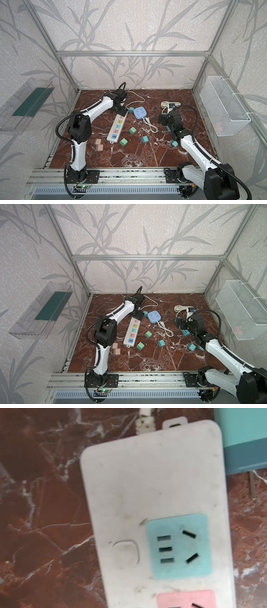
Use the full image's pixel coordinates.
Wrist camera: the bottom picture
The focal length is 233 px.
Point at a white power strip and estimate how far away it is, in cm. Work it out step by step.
Position in the image: (160, 487)
Edges: (104, 590), (233, 578)
Apparent span = √((233 − 104)² + (590 − 578)²) = 130 px
Physical span ≈ 7.6 cm
Depth = focal length × physical span / apparent span = 233 × 7.6 / 130 = 13.6 cm
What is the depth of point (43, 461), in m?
0.170
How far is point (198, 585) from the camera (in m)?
0.136
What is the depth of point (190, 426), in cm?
12.2
